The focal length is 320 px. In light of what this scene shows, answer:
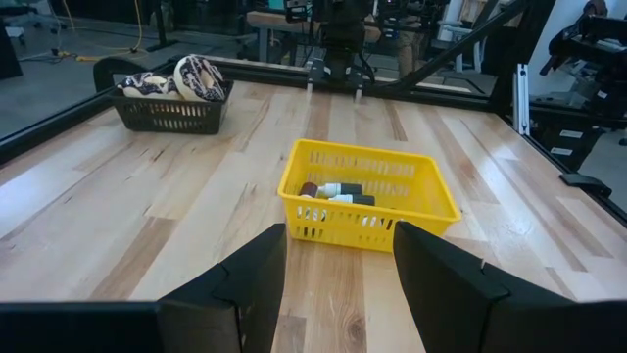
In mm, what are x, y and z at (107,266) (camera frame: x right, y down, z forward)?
(-170, 71, 256)

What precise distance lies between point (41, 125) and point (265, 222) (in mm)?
342

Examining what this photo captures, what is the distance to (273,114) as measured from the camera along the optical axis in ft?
1.854

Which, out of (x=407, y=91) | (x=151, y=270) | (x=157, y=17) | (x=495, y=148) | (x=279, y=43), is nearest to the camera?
(x=151, y=270)

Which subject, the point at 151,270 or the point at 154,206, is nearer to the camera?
the point at 151,270

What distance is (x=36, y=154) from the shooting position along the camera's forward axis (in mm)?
379

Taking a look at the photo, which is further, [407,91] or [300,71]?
[300,71]

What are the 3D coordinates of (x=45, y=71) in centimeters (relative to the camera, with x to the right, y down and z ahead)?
(-282.6, -113.5, 328.6)

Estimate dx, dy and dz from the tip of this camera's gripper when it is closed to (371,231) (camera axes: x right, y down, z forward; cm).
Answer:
(4.1, 2.8, 17.6)

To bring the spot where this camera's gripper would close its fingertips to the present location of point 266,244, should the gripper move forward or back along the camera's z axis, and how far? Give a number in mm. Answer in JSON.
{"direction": "back", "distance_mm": 24}

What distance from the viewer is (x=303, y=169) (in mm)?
368

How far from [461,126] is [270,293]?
0.625 meters

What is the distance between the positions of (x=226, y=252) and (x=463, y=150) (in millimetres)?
413

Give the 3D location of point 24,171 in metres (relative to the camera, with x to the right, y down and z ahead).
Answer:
(-0.323, -0.009, 0.349)

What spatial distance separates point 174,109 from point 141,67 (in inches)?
9.50

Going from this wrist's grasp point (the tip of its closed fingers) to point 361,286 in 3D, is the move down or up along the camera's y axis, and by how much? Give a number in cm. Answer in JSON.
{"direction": "down", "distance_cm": 7.1}

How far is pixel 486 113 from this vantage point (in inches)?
27.45

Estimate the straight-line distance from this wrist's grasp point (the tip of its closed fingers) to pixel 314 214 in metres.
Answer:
0.179

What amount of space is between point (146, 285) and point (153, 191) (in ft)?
0.422

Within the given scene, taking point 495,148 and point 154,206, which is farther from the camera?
point 495,148

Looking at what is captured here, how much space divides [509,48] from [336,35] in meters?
0.356

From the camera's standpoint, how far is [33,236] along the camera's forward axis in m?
0.273

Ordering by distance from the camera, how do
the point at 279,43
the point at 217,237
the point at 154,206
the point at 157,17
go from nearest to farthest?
the point at 217,237
the point at 154,206
the point at 279,43
the point at 157,17

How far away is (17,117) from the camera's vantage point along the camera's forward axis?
7.768 feet

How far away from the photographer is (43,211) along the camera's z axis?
299 millimetres

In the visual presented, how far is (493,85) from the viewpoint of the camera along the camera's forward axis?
71.8 centimetres

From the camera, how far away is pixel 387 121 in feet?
1.948
